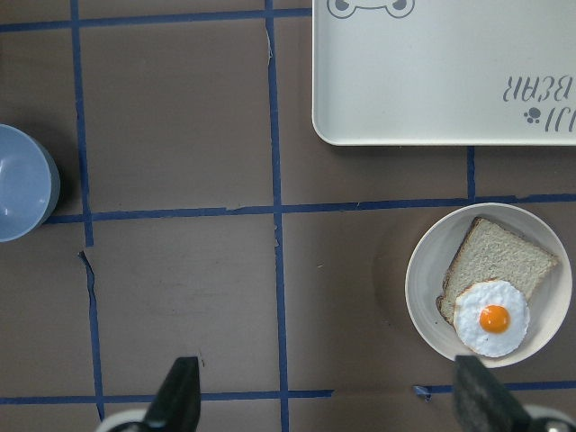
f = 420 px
How far in front of the end effector tip, along its axis, is the plate near (427,279)? A rough figure will do. Say it as you would aloud.
=> thirty-five centimetres
Check whether the plate near (427,279) lies right of the TCP. Write 1 for yes and 0 for no.
=> 1
